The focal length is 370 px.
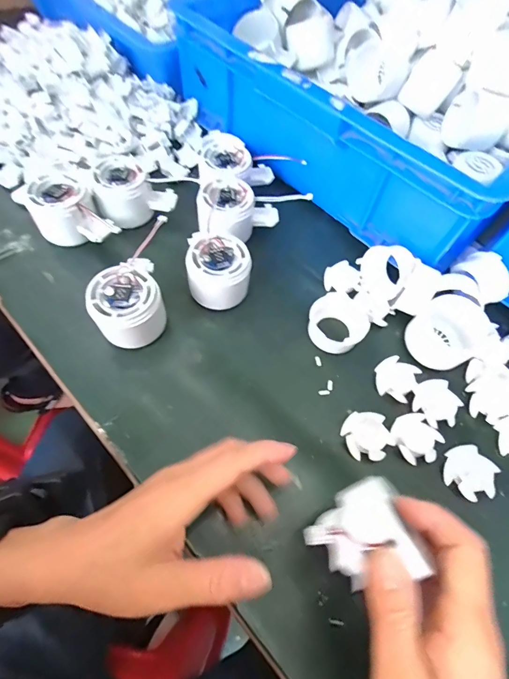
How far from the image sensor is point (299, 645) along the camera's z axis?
0.806 feet

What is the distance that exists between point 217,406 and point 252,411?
3.2 cm

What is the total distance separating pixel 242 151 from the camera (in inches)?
16.13

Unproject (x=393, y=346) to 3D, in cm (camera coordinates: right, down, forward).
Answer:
(13.7, 0.7, 36.1)

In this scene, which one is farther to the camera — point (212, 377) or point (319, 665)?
point (212, 377)

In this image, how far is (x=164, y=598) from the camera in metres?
0.19

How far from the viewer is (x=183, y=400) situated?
321 mm

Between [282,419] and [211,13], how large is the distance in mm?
494

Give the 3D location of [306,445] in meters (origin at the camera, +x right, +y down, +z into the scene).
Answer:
(0.044, 0.089, 0.309)

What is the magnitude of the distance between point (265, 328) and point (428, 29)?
1.468ft

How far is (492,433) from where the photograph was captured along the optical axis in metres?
0.32

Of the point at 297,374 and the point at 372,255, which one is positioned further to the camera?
the point at 372,255

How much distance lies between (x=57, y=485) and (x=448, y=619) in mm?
250

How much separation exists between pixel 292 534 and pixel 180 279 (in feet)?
0.82

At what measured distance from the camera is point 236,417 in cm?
31.9

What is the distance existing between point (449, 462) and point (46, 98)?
1.932 ft

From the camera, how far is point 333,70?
484 mm

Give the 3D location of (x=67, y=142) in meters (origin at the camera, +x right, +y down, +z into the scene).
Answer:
(-0.221, -0.232, 0.431)

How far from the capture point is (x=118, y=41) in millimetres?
487

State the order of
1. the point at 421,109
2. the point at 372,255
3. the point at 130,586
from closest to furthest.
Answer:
the point at 130,586 → the point at 372,255 → the point at 421,109

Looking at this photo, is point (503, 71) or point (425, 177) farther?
point (503, 71)

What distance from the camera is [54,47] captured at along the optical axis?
44.3 centimetres

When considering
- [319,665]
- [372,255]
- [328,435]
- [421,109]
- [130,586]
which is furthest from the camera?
[421,109]
